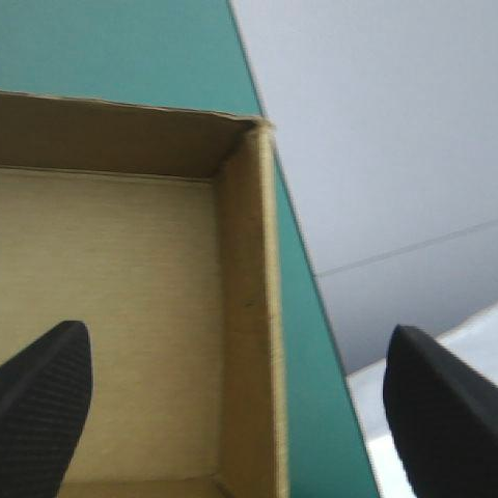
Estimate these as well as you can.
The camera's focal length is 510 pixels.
hand lined up w/ the box at (x=122, y=218) to within 4.8 centimetres? Return a boolean.
false
The box at (x=122, y=218): how far in front of the fingers, along the direction the hand points (centimetres)? Round it. Write numbers in words.
nineteen centimetres
